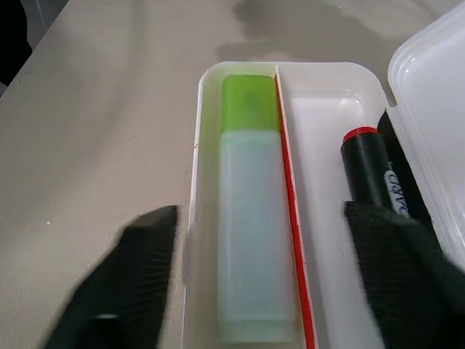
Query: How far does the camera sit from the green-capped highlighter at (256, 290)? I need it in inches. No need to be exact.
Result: Around 4 inches.
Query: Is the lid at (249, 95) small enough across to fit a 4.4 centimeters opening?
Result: yes
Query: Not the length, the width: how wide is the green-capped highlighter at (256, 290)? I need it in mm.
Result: I'd put it at 27 millimeters.
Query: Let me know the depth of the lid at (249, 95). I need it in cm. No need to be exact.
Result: It's about 15 centimeters away.
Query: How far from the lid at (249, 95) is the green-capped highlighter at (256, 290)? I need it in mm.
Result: My estimate is 87 millimeters.
